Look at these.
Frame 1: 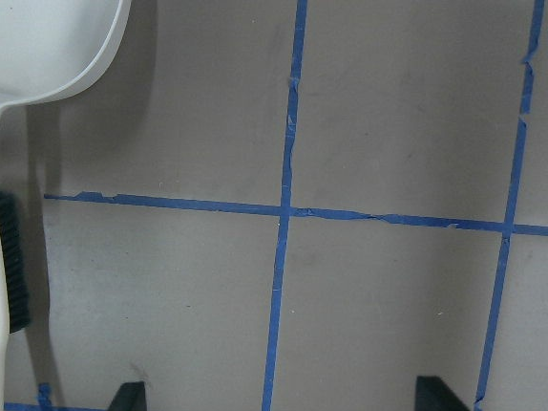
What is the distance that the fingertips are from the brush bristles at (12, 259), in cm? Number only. 38.4
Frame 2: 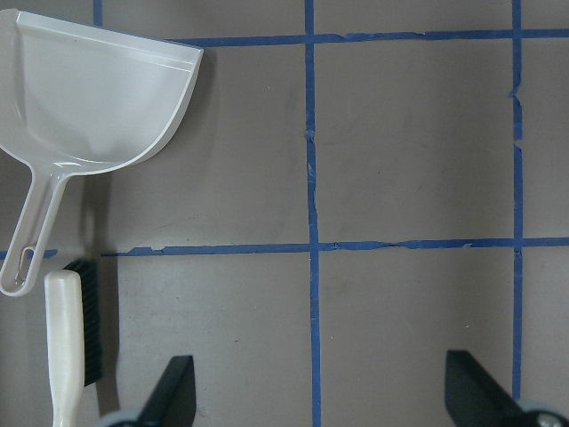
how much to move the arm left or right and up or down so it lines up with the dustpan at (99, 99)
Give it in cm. left: 22.7, up: 15.3
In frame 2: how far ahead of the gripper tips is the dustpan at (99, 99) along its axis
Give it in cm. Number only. 33.0
